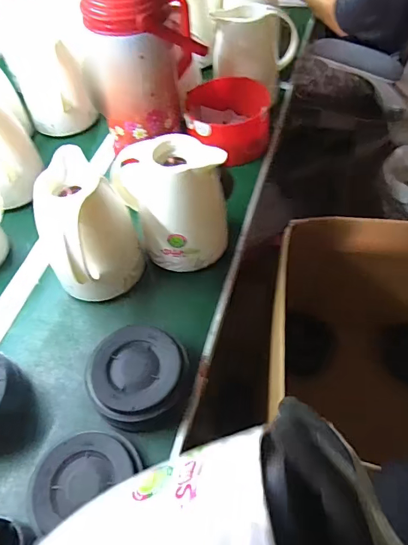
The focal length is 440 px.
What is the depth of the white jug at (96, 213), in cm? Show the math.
Endpoints: (56, 149), (113, 299)
Actual span ≈ 23.9 cm
Apparent span = √((113 - 56)² + (299 - 149)²) = 160 px
Depth = focal length × actual span / apparent span = 440 × 23.9 / 160 = 65.7 cm
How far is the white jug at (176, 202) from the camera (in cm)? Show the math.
Endpoints: (170, 133), (170, 271)
Actual span ≈ 21.7 cm
Apparent span = 271 - 133 = 138 px
Depth = focal length × actual span / apparent span = 440 × 21.7 / 138 = 69.2 cm
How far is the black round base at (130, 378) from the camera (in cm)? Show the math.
Endpoints: (137, 325), (137, 432)
Actual span ≈ 14.3 cm
Apparent span = 432 - 325 = 107 px
Depth = focal length × actual span / apparent span = 440 × 14.3 / 107 = 58.8 cm
